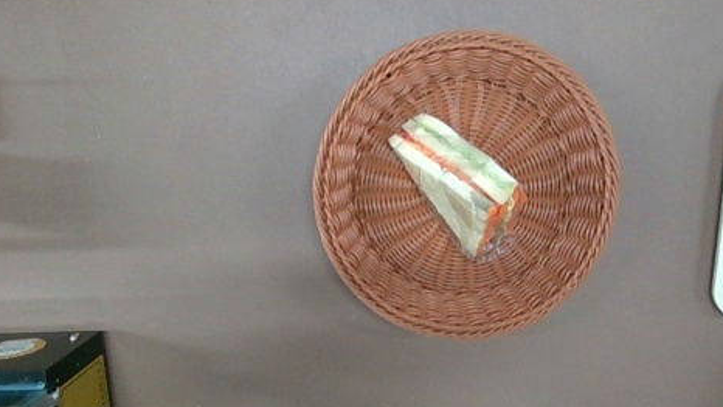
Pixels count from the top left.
**hey which is further back, the basket at (359,238) or the sandwich at (455,182)
Use a full sentence.**
Of the basket at (359,238) and the sandwich at (455,182), the camera is farther from the basket.

**How wide must the gripper open to fit around the basket at (359,238)? Use a full sentence.**
The basket at (359,238) is roughly 11.4 inches across.

**Next, the distance between the sandwich at (455,182) and the basket at (359,238). Use a full sentence.**
The sandwich at (455,182) and the basket at (359,238) are 5.3 inches apart.

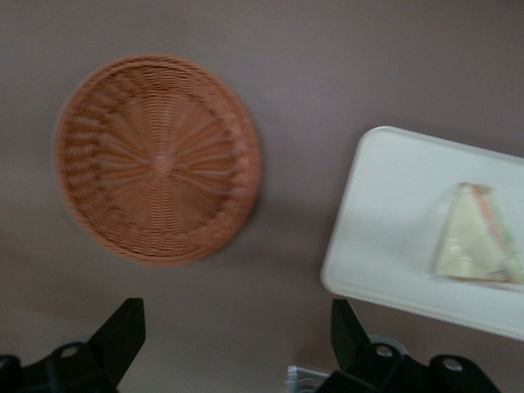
**How wide must the gripper open to fit around the reddish-brown wicker basket at (156,155)? Use a full sentence.**
The reddish-brown wicker basket at (156,155) is roughly 11.6 inches across.

**Next, the distance between the cream tray at (386,213) and the wrapped triangular sandwich at (474,246). Use a full sentence.**
The cream tray at (386,213) and the wrapped triangular sandwich at (474,246) are 5.6 inches apart.

